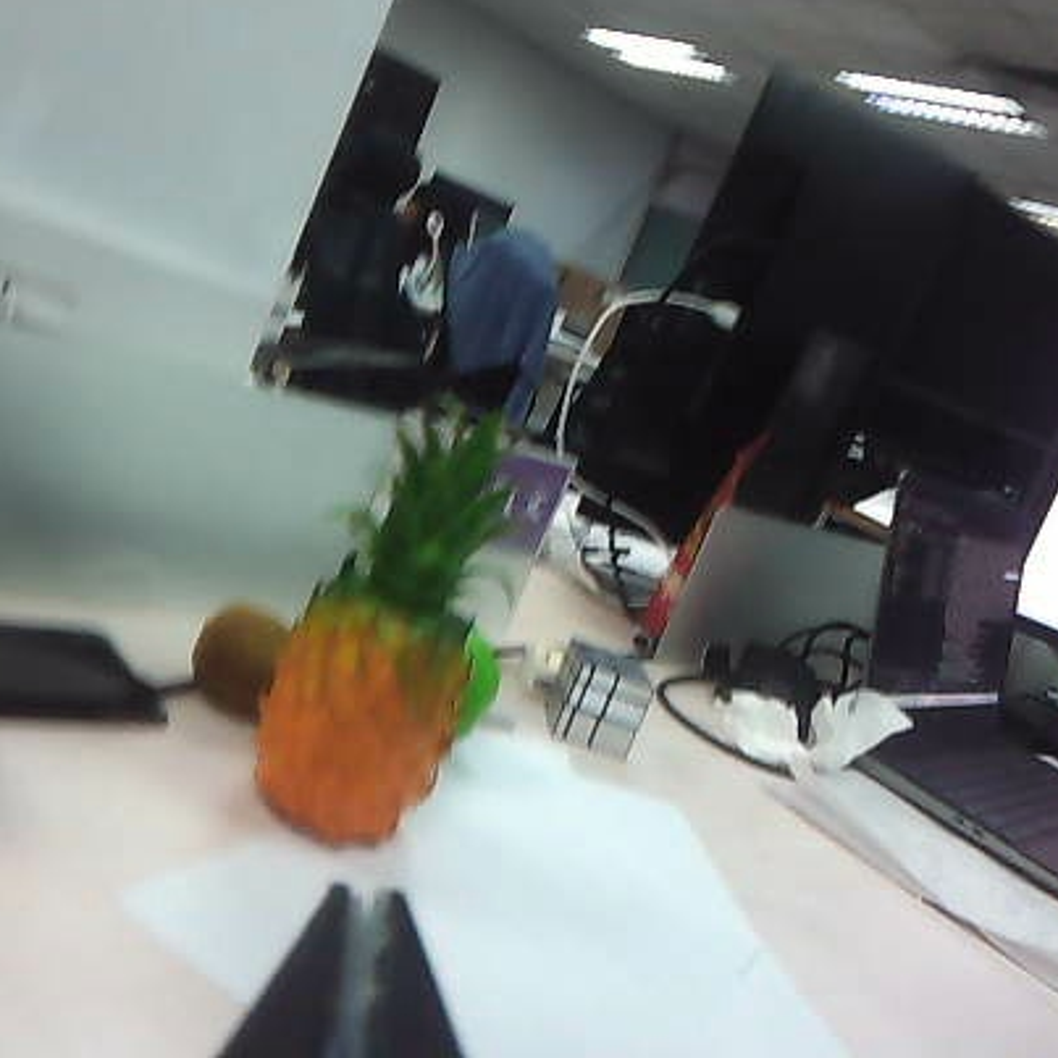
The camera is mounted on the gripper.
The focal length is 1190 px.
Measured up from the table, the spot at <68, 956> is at 0.0 centimeters.
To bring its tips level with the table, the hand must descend 26.0 centimeters.
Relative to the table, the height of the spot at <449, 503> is 17.6 centimeters.
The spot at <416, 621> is 11.9 centimeters above the table.
